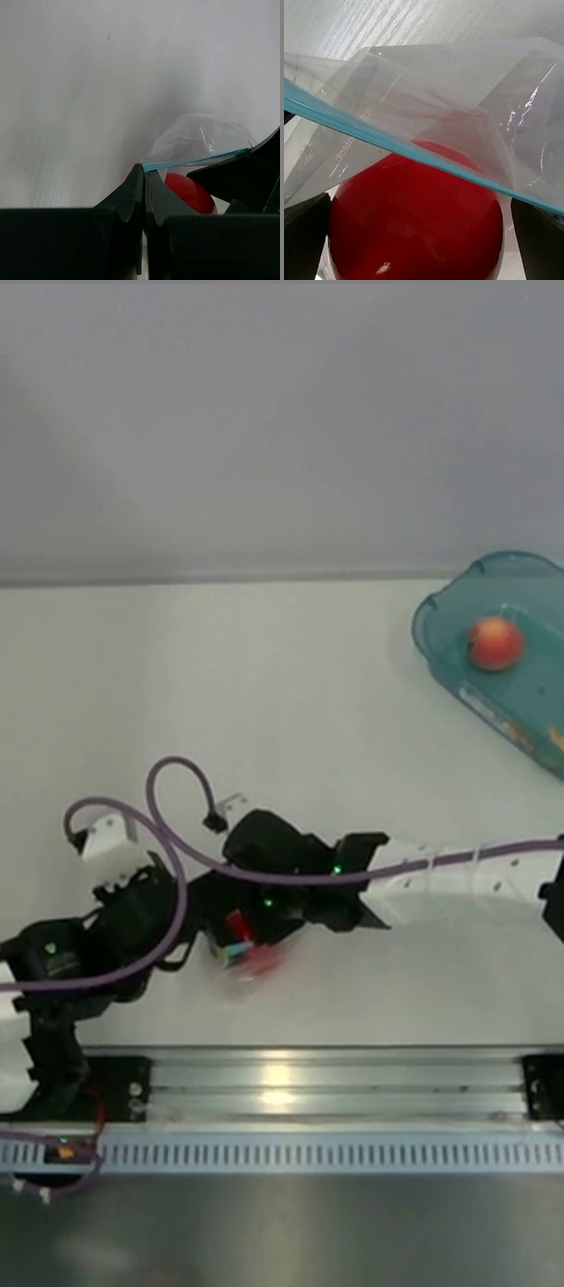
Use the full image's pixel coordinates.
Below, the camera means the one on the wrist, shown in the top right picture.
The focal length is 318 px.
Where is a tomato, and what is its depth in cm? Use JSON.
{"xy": [415, 242], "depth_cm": 10.9}
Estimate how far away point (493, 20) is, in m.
0.15
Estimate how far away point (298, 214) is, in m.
0.11
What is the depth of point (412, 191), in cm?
11.4
